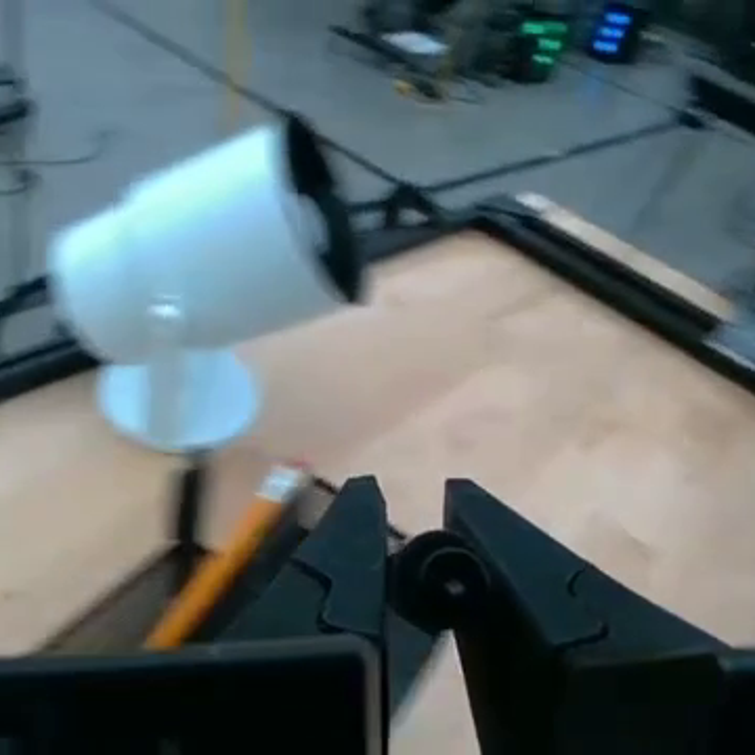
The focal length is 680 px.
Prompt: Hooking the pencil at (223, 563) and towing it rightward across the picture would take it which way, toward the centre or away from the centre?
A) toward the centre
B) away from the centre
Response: A

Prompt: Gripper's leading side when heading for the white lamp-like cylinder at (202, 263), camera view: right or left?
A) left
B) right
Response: A

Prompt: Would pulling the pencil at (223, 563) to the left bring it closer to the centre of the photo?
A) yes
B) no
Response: B

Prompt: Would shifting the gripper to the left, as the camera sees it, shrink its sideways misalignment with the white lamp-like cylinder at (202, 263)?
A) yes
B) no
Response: A

